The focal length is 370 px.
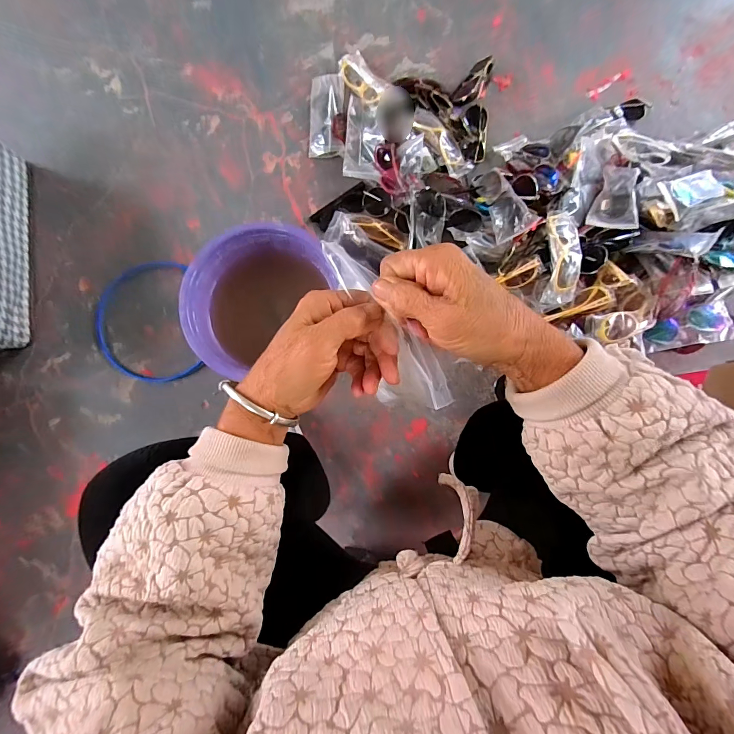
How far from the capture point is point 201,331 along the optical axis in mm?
677

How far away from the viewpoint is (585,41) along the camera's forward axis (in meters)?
0.862

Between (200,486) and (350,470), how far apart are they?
0.511 m

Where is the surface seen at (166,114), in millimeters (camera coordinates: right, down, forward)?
(-451, -569, 832)

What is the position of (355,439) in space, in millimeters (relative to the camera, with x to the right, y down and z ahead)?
(-23, 142, 727)

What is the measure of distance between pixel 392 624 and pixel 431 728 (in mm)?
57

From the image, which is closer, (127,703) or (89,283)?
(127,703)

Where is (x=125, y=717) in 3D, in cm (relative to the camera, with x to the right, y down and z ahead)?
(-11.7, 17.0, 17.9)

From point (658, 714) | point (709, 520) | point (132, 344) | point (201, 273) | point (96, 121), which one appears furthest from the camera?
point (96, 121)

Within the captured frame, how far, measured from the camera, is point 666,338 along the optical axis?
0.723 meters

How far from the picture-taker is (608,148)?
2.441 ft

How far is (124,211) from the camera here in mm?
800

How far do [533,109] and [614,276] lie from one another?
0.442 metres

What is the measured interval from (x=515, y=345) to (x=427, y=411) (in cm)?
51.9

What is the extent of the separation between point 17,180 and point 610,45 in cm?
135.0

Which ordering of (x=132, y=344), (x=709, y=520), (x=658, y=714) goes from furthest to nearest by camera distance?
(x=132, y=344), (x=709, y=520), (x=658, y=714)

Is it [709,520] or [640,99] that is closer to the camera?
[709,520]

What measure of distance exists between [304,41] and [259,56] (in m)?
0.108

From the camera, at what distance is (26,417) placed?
29.05 inches

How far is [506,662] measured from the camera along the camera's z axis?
0.162 metres

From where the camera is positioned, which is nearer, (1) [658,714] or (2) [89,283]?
(1) [658,714]

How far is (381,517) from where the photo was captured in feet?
2.309

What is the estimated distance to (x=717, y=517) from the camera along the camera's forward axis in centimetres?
21.7
